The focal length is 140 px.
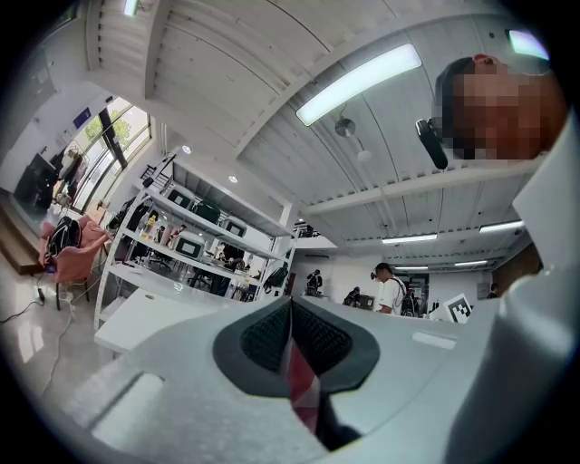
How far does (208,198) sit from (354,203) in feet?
7.908

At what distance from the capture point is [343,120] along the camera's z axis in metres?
1.039

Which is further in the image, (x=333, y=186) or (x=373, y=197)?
(x=333, y=186)

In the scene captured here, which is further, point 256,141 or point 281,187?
point 281,187

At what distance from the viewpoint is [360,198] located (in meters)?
2.237

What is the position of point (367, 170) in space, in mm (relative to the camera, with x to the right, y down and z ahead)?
(1202, -903, 1846)

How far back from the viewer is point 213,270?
4.206ft

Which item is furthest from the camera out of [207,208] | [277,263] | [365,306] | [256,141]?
[365,306]

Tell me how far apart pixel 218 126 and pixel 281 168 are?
1.260 m

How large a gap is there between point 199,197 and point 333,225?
10.401 feet

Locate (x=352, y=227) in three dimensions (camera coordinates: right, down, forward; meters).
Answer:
(1.664, -0.064, 3.441)

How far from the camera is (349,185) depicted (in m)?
2.234

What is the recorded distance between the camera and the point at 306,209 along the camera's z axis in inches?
124.47

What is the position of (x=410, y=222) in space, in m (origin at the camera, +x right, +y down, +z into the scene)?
(2.729, -0.155, 2.475)

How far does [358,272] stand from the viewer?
4.650m

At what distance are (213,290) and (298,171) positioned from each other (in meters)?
2.737

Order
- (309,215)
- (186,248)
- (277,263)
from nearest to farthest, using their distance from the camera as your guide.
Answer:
(186,248), (277,263), (309,215)

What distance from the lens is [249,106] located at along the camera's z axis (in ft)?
4.528

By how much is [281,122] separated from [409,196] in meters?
2.390

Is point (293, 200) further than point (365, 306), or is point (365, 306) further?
point (365, 306)

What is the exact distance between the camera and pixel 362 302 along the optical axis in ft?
13.223

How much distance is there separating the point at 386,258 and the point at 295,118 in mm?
5496

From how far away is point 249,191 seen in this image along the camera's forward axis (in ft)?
20.830
